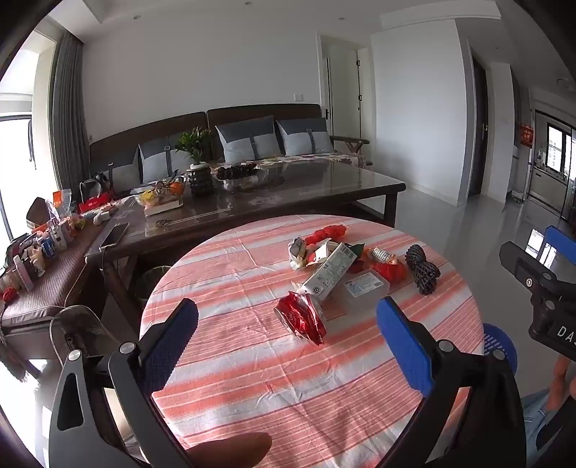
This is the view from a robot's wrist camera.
<question>is the surface at (175, 278) behind the surface at (210, 193) depth-wise
Answer yes or no.</question>
<answer>no</answer>
<question>Please compare the surface at (213, 355) and the surface at (352, 135) and say which is nearer to the camera.</question>
<answer>the surface at (213, 355)</answer>
<question>Which is farther from the spot the photo was taken from, the surface at (160, 198) or the surface at (133, 85)?</question>
<answer>the surface at (133, 85)</answer>
<question>Please report the distance between the lens and the surface at (261, 338). A rough figure will do.</question>
<answer>about 12in</answer>
<question>How much distance lies between the surface at (133, 85) and the surface at (261, 338), point to point? A rough figure will do.</question>
<answer>about 101in</answer>
<question>Estimate how far the surface at (210, 193) lies from the surface at (160, 198) in the physical scene. A rough figure will do.</question>
<answer>about 9in</answer>
